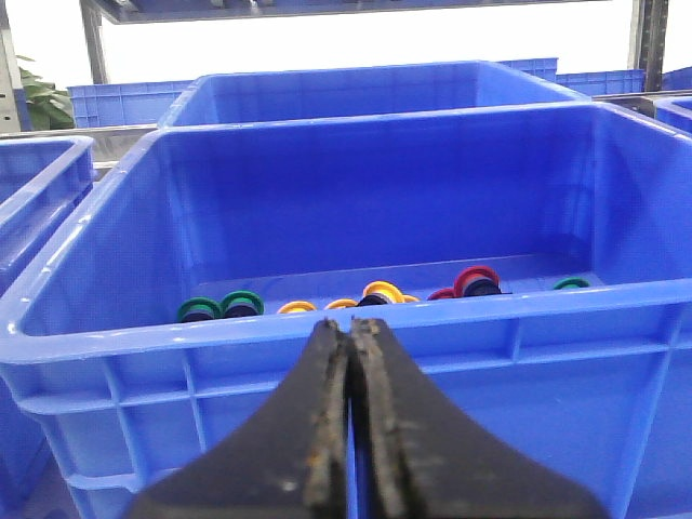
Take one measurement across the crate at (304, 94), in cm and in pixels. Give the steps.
True span ≈ 42.7 cm
Edges: (175, 101), (542, 80)
Apparent span = √((542 − 175)² + (101 − 80)²) = 368 px
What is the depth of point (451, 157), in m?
0.511
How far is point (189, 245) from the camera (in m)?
0.514
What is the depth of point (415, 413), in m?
0.080
